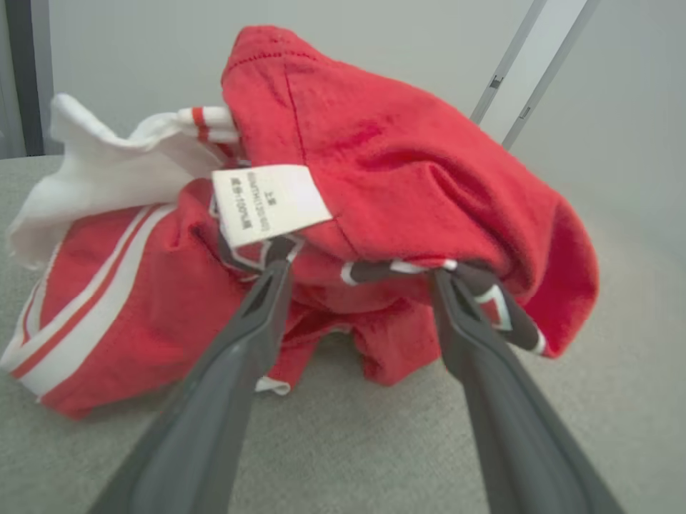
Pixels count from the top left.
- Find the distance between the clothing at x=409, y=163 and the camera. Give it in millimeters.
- 113 mm
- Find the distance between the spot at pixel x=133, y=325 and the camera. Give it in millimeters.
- 128 mm
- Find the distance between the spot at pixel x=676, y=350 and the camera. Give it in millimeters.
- 309 mm
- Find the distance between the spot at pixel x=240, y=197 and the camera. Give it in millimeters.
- 104 mm
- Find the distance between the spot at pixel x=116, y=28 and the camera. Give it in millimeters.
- 465 mm
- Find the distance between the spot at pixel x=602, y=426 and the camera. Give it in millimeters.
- 209 mm
